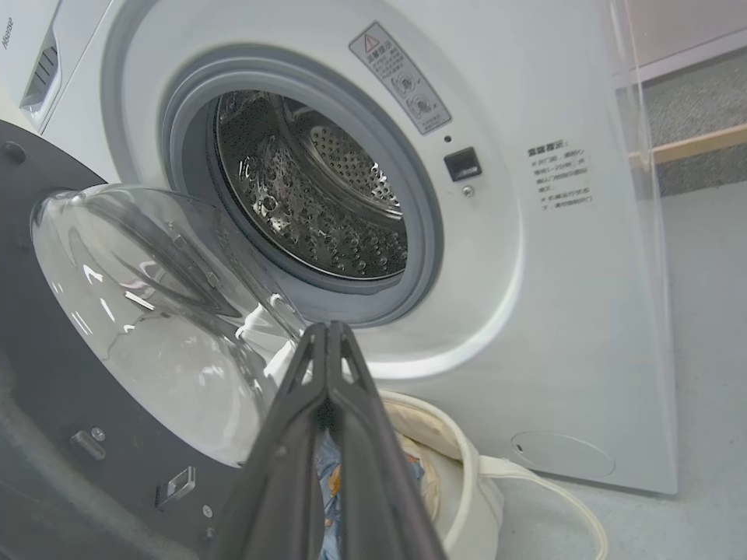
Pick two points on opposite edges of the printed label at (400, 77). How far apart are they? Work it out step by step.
Real size: about 7.9 cm
Edges: (363, 33), (441, 125)
Size in pixels = sqrt((441 - 363)^2 + (125 - 33)^2) = 121 px
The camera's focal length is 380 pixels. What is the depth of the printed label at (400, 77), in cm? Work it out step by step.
Depth = focal length * real size / size in pixels = 380 * 7.9 / 121 = 24.8 cm
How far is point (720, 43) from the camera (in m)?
0.721
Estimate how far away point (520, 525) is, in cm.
47.8
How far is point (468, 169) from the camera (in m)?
0.274
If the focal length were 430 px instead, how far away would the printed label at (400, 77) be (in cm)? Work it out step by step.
Depth = focal length * real size / size in pixels = 430 * 7.9 / 121 = 28.1 cm
